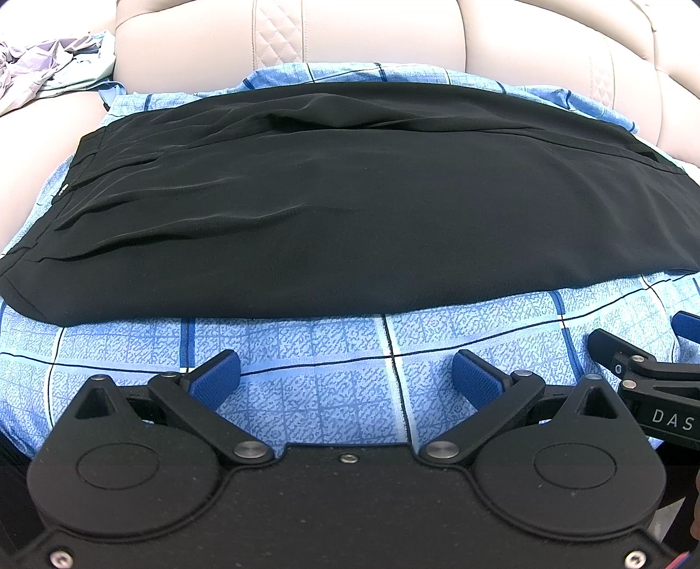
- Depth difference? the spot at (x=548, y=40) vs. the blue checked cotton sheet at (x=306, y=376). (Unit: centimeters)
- Along the depth axis, the spot at (x=548, y=40) lies beyond the blue checked cotton sheet at (x=306, y=376) by 28.6 cm.
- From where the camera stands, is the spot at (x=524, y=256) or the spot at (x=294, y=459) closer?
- Depth-wise, of the spot at (x=524, y=256) and the spot at (x=294, y=459), the nearer is the spot at (x=294, y=459).
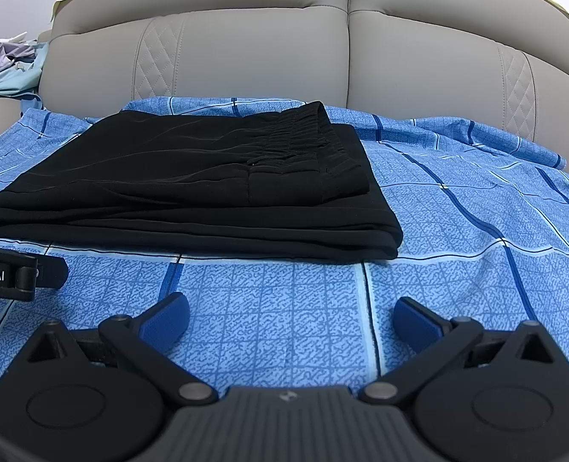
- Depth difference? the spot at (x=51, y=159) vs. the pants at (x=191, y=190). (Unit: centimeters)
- Along the depth axis, the spot at (x=51, y=159) lies beyond the pants at (x=191, y=190) by 7.1 cm.
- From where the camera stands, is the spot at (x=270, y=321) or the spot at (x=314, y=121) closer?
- Depth-wise, of the spot at (x=270, y=321) and the spot at (x=314, y=121), the nearer is the spot at (x=270, y=321).
